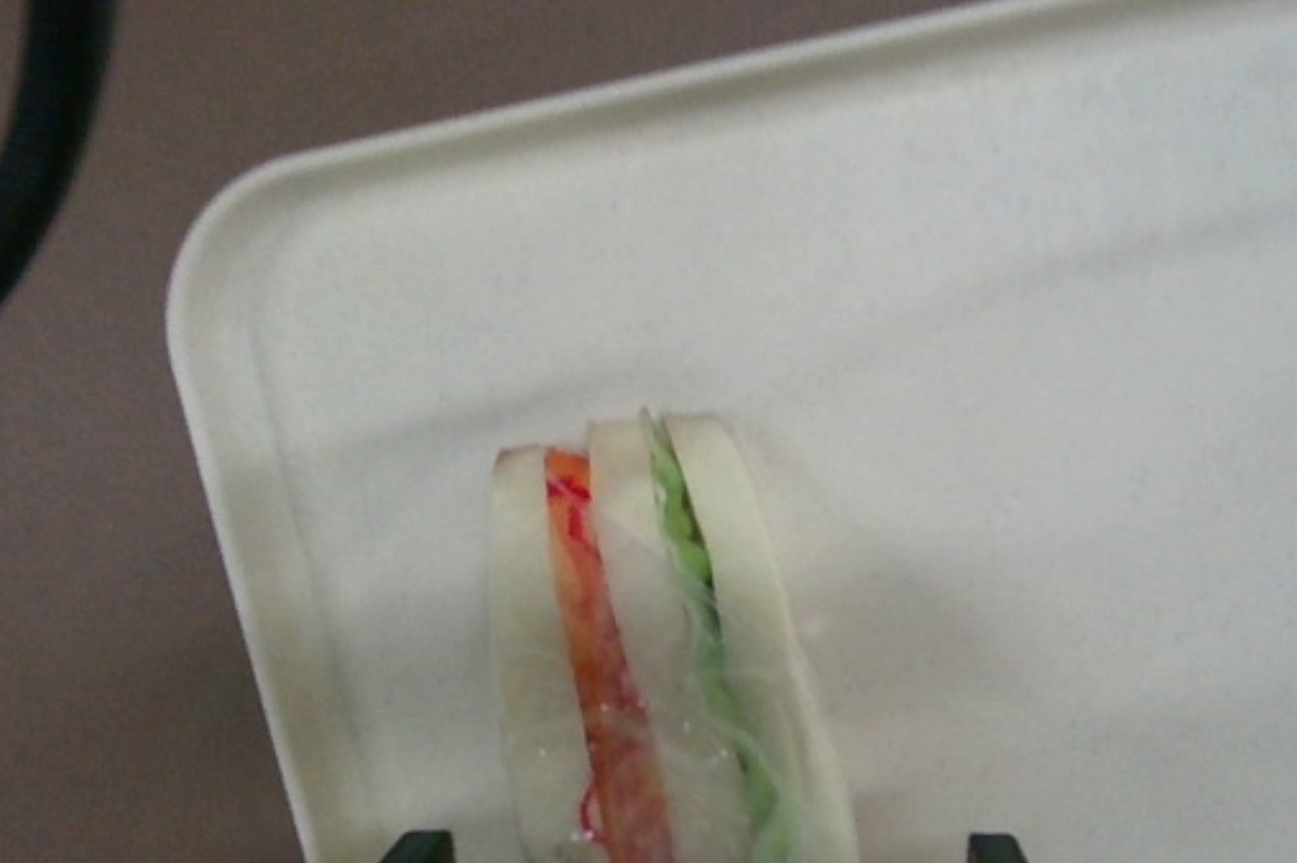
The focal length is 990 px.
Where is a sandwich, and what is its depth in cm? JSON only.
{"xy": [672, 785], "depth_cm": 14.4}
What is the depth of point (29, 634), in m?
0.218
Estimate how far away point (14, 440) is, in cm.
21.1
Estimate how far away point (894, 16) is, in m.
0.189
